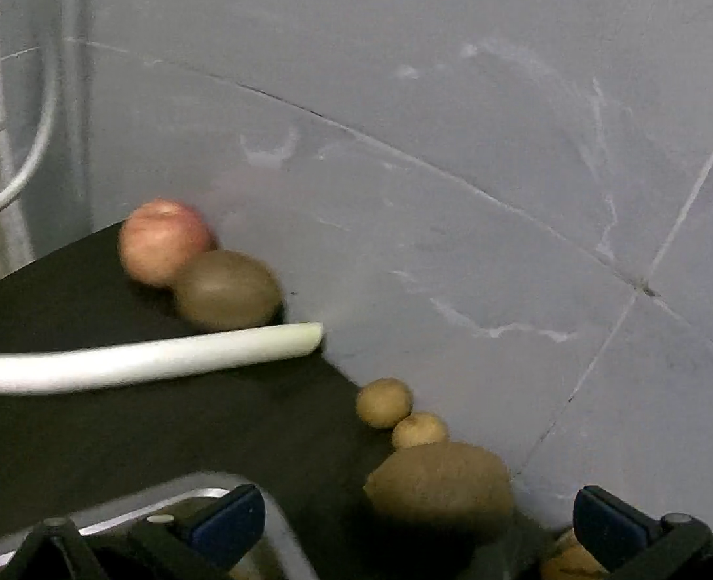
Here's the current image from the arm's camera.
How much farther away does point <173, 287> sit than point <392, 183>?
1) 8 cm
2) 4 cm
1) 8 cm
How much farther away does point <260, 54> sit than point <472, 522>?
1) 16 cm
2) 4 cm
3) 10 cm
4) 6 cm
4) 6 cm
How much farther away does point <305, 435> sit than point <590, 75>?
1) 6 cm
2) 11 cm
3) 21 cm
2) 11 cm
